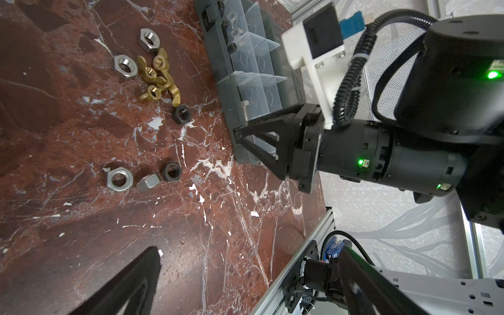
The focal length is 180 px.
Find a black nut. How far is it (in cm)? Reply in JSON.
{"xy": [172, 169], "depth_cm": 24.8}
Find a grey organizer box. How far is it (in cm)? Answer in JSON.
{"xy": [254, 75], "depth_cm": 33.6}
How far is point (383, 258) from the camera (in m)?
0.63
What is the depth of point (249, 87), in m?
0.35
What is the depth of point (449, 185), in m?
0.14
